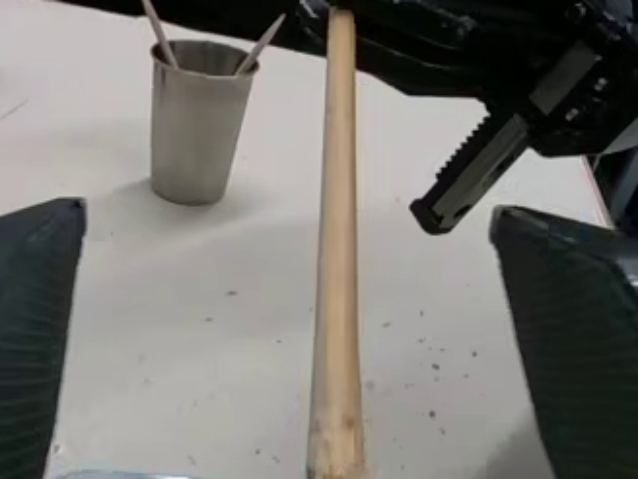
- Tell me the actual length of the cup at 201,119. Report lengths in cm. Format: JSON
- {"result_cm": 9.8}
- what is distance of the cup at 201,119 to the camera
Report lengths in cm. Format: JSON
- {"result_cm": 43.6}
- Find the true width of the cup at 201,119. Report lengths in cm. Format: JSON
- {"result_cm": 5.1}
